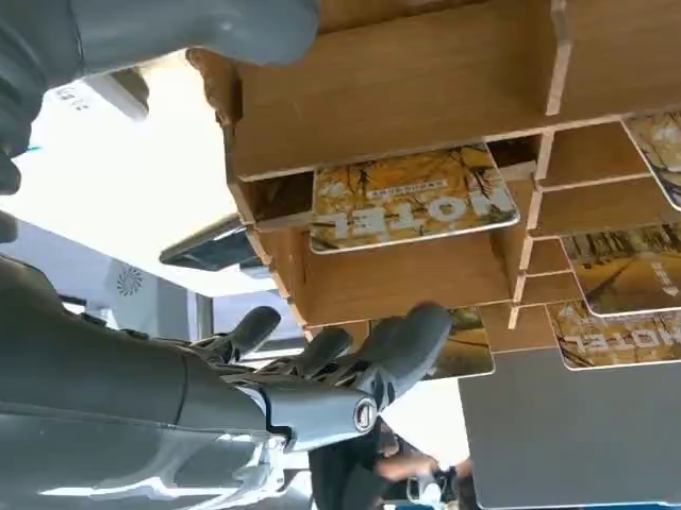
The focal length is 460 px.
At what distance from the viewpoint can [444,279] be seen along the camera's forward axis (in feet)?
0.750

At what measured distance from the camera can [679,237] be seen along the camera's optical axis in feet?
0.563

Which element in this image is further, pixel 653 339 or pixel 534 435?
pixel 534 435

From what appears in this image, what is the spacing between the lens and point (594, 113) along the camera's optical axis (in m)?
0.139

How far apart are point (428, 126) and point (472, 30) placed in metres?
0.038

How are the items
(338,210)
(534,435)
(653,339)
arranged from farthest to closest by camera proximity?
(534,435) → (653,339) → (338,210)

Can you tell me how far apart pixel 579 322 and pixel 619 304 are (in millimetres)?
58

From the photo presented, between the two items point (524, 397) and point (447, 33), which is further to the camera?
point (524, 397)

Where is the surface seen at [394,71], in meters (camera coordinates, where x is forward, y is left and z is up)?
(0.153, -0.018, 0.061)

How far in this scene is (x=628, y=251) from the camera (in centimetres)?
17.2

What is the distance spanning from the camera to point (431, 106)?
0.483ft

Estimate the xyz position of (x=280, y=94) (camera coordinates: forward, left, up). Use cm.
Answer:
(15.8, 2.1, 5.5)

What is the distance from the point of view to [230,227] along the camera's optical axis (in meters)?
0.399

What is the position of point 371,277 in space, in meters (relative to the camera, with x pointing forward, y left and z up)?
(0.236, -0.016, -0.012)

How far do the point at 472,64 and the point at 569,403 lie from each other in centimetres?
32.1

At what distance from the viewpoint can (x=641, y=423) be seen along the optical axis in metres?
0.357

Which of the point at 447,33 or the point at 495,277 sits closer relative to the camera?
the point at 447,33

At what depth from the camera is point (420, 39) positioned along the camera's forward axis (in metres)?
0.155

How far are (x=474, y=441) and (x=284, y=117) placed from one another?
319 millimetres

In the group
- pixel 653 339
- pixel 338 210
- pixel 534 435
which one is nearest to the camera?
pixel 338 210

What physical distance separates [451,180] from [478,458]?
0.306 meters

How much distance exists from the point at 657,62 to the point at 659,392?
319 mm

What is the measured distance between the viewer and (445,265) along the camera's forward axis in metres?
0.231
